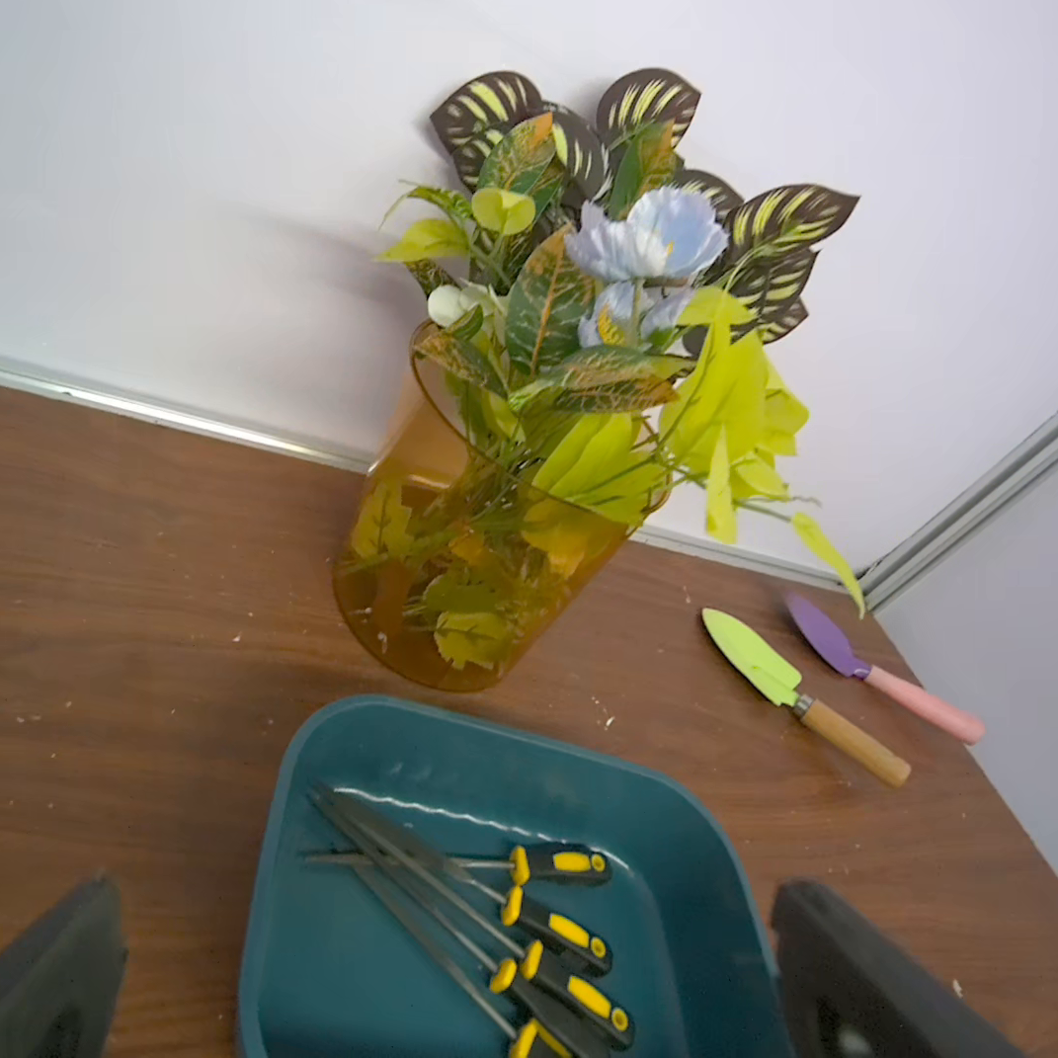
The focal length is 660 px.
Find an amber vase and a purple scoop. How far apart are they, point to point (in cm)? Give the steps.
Amber vase: pixel (467, 557), depth ≈ 37.9 cm
Purple scoop: pixel (809, 615), depth ≈ 68.0 cm
Difference in the image plane ≈ 36.9 cm
Depth difference = 68.0 - 37.9 = 30.1 cm
Straight-line distance = √(difference in the image plane² + depth difference²) = √(36.9² + 30.1²) = 47.6 cm
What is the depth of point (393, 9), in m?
0.373
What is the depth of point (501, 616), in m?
0.398
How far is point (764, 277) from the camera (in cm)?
38.9
